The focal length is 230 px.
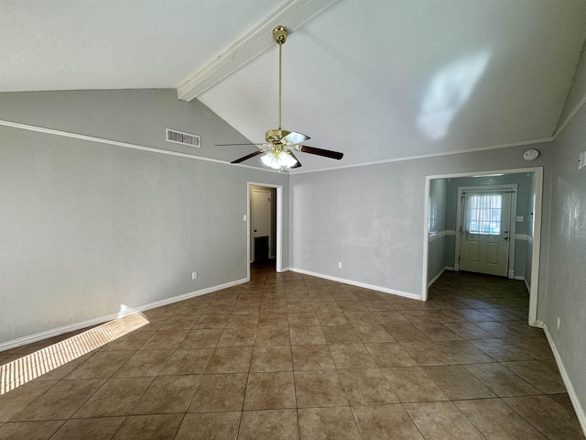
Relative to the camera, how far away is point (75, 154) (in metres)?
2.74

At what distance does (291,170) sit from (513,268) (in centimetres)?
537

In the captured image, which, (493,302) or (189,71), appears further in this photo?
(493,302)

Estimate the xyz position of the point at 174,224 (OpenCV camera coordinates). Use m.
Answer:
(-1.90, 0.07, 3.64)

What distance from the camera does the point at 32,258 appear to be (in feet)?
8.27

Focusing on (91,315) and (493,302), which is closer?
(91,315)

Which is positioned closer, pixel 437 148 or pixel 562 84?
pixel 562 84

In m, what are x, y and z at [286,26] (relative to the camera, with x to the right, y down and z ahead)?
(-0.06, -1.77, 2.07)

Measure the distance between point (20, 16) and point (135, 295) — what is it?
10.0 feet

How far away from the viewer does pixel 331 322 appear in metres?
3.07

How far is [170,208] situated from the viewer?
3.59 meters

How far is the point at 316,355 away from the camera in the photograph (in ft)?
7.73

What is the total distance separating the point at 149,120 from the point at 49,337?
2996mm

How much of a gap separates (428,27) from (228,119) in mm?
3234

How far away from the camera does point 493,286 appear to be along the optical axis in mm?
4531

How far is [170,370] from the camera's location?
2.11 meters

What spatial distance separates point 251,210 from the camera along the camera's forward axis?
6.23 meters

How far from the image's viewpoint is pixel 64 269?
2.72 metres

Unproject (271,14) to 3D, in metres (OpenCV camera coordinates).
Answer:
(-0.19, -1.85, 2.05)

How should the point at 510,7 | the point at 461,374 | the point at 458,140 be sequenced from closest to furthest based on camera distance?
the point at 510,7
the point at 461,374
the point at 458,140

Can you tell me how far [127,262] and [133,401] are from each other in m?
1.98

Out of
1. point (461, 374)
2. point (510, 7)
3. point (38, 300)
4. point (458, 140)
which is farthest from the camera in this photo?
point (458, 140)

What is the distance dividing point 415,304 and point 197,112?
15.7ft
